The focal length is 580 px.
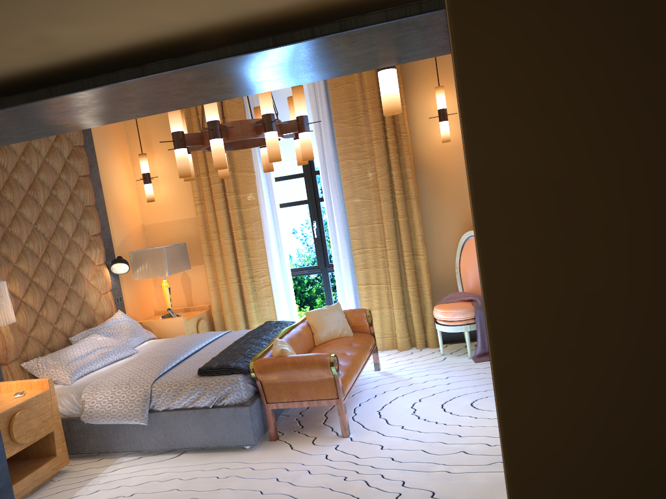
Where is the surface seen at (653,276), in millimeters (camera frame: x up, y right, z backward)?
(-28, 614, -1105)

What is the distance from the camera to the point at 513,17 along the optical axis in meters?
1.10

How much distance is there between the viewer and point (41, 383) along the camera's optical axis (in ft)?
13.3

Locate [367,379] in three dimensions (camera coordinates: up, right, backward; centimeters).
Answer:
(-106, 31, -517)

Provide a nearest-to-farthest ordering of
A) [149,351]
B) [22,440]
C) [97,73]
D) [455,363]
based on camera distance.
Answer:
[97,73] < [22,440] < [149,351] < [455,363]

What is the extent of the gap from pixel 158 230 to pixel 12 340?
2399mm

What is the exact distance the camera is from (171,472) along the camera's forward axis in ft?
12.6

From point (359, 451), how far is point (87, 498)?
68.7 inches

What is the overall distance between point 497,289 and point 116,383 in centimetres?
372

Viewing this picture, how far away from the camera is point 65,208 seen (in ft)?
17.5

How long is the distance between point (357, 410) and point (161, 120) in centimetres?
399

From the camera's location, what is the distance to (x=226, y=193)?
6.25 m

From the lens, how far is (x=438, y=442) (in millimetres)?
3679

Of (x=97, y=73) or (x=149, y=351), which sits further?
(x=149, y=351)

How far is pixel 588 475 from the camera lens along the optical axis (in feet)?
3.88

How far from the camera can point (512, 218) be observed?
1.15 metres

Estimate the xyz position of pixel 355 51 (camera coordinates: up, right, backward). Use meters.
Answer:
(0.71, 0.08, -1.95)

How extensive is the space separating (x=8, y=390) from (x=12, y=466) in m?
0.53

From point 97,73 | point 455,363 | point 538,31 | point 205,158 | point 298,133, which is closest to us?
point 538,31

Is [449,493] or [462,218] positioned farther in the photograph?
[462,218]

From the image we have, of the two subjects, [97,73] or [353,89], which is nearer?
[97,73]

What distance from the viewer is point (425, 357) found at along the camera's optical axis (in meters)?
5.58

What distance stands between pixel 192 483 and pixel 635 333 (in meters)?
3.17
